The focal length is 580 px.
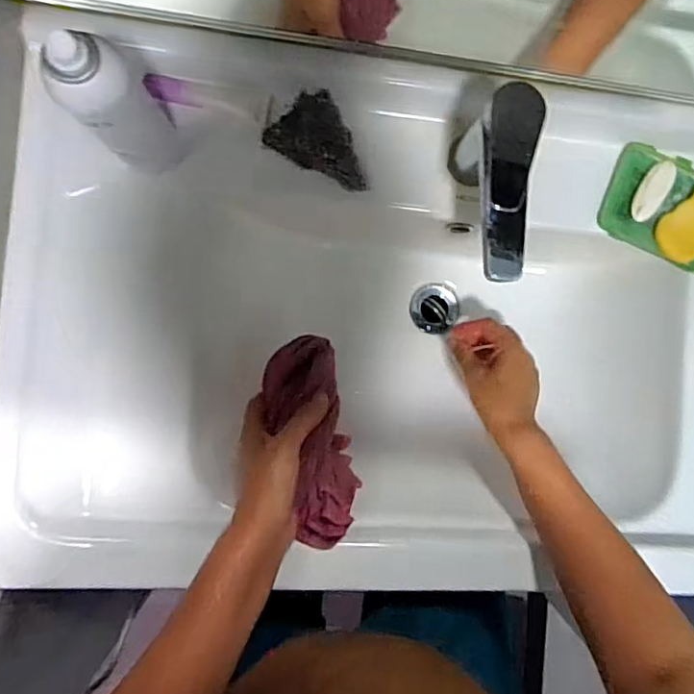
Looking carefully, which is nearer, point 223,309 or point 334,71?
point 334,71

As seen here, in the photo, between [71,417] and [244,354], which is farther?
[244,354]

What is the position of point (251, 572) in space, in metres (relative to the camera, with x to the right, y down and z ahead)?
(-0.069, 0.169, 0.458)

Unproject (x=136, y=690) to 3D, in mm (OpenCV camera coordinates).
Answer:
(-135, 225, 413)

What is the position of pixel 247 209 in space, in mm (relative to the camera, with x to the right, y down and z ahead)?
(-93, -135, 570)

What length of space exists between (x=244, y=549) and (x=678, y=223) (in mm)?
515

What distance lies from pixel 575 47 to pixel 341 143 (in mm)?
244

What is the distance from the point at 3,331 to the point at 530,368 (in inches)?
18.49

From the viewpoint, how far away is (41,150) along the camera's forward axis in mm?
515

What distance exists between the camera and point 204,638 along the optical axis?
0.431 m

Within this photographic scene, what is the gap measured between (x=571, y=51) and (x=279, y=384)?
42.0cm

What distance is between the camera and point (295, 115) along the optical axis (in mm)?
498

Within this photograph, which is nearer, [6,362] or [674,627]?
[674,627]

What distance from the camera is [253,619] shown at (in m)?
0.459

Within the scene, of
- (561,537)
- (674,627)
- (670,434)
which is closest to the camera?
(674,627)

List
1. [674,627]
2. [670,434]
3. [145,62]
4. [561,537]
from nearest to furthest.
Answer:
[674,627]
[561,537]
[145,62]
[670,434]

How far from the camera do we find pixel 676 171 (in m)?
0.554

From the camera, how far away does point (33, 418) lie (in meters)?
0.531

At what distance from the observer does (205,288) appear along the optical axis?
58.2cm

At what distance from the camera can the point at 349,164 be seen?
0.525 meters

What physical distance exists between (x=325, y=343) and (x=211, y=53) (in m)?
0.282

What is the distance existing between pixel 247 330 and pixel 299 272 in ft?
0.266

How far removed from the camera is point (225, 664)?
1.441ft
